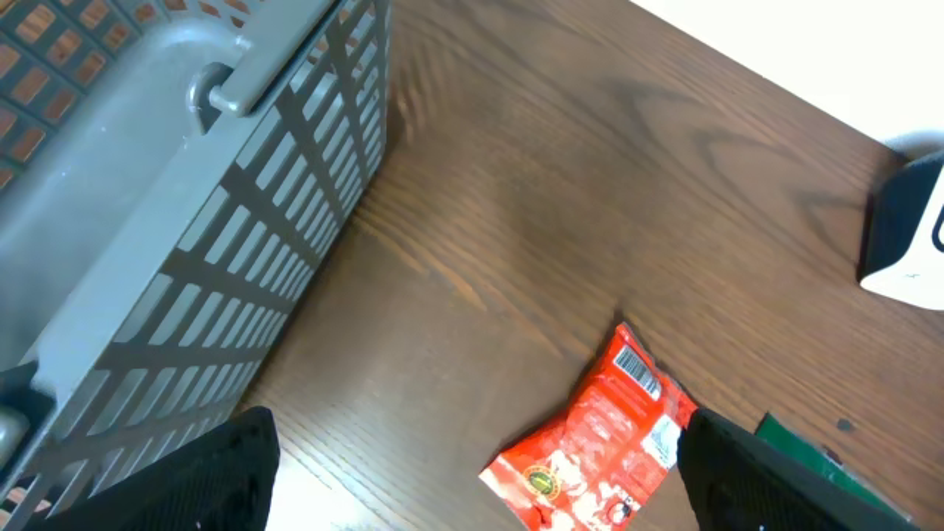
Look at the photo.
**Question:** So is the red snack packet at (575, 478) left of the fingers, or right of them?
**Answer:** Right

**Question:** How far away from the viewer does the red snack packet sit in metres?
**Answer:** About 0.355 metres

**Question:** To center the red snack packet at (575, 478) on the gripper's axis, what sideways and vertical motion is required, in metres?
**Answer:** 0.076 metres to the right, 0.226 metres down

